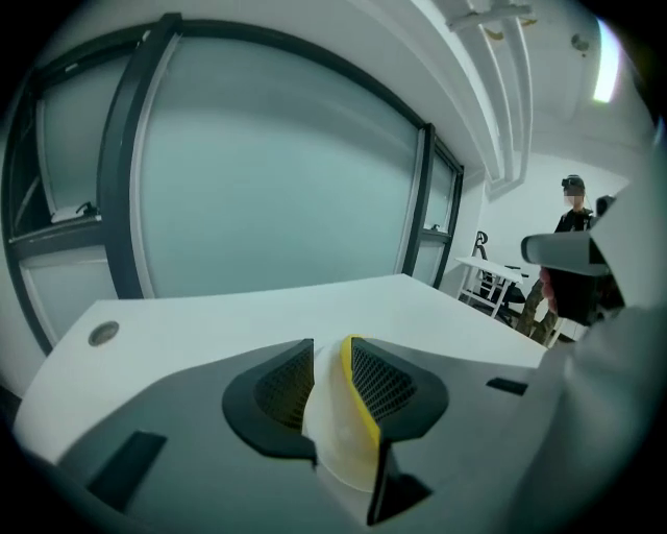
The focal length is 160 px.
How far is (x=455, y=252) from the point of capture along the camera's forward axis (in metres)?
1.567

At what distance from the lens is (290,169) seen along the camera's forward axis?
0.551 m

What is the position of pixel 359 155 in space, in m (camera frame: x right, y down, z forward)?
(0.128, -0.546, 0.690)

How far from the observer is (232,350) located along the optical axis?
17.1 cm

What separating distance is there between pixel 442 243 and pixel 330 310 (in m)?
1.774

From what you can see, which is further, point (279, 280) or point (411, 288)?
point (279, 280)

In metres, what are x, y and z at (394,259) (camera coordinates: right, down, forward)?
(0.451, -0.042, 1.119)

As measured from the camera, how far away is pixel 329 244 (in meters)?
0.767

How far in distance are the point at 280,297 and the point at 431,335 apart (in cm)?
29.8

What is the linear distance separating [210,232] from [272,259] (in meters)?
0.262

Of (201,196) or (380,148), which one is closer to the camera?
(201,196)

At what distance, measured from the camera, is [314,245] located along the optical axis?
72.0 cm

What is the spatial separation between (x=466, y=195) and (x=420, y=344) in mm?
1942

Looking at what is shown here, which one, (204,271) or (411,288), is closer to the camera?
(411,288)

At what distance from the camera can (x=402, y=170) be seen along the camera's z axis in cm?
88.4

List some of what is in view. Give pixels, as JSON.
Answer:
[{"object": "person", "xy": [570, 219]}]

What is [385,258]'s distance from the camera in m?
1.050

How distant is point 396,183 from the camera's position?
89.0 centimetres
